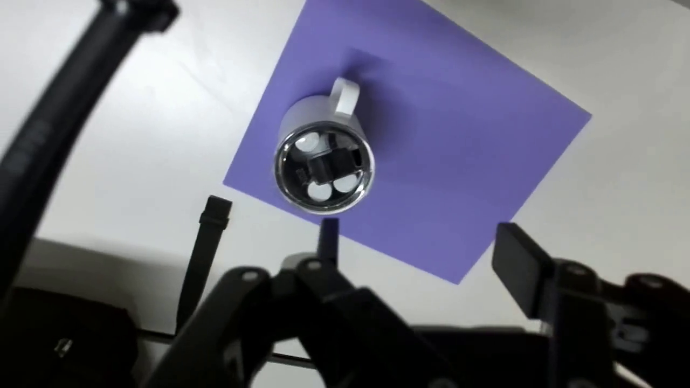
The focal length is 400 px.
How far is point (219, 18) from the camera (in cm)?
36.3
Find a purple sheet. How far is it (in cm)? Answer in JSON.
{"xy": [452, 150], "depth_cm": 44.2}
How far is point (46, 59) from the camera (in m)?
0.36
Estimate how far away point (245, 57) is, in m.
0.38
